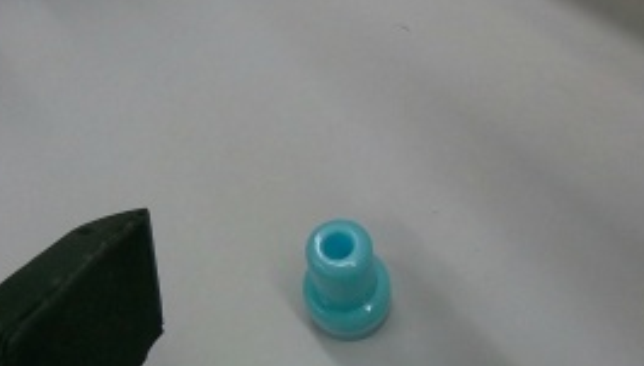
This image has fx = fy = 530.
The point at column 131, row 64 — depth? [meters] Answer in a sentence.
Measured from the camera, the point at column 131, row 64 is 0.241 m away.
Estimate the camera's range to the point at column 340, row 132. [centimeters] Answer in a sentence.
The depth of the point at column 340, row 132 is 20.3 cm.
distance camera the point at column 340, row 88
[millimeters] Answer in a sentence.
The estimated depth of the point at column 340, row 88 from the camera is 216 mm.
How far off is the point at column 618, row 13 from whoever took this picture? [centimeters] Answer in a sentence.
From the lens, the point at column 618, row 13 is about 22.3 cm away.
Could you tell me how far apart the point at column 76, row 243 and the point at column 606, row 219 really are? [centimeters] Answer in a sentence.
The point at column 76, row 243 and the point at column 606, row 219 sit about 15.6 cm from each other.
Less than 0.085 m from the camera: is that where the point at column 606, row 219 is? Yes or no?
no
